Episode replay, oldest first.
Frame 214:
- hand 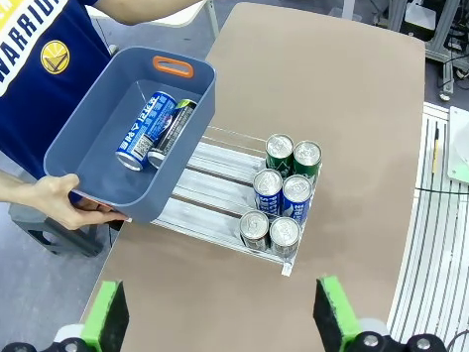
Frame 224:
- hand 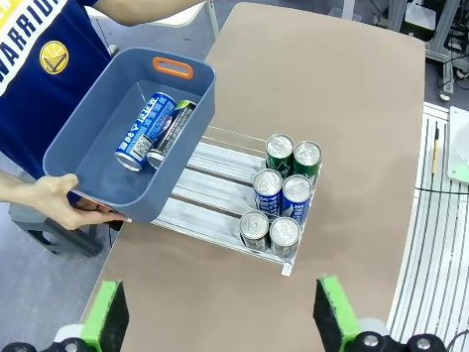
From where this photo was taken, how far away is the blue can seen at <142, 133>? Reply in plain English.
547 millimetres.
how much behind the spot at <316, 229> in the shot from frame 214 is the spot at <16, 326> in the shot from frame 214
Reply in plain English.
The spot at <16, 326> in the shot from frame 214 is 809 millimetres farther back.
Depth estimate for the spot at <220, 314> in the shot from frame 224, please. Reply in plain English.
That's 668 millimetres.
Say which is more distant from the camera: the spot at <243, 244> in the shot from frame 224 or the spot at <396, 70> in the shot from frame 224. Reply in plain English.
It would be the spot at <396, 70> in the shot from frame 224.
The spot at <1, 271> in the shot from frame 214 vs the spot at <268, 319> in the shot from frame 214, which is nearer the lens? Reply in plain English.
Looks like the spot at <268, 319> in the shot from frame 214.
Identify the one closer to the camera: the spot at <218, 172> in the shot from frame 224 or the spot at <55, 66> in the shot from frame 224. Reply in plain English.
The spot at <55, 66> in the shot from frame 224 is closer.
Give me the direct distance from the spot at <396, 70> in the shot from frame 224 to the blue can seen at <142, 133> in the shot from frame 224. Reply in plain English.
That's roughly 699 millimetres.
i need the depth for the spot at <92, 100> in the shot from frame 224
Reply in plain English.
Maybe 570 millimetres.
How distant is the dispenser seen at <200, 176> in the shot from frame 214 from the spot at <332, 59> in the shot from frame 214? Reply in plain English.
475 millimetres or so.
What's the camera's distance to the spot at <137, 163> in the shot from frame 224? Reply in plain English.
I'd say 542 millimetres.
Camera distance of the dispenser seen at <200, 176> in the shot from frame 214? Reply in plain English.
Looks like 789 millimetres.
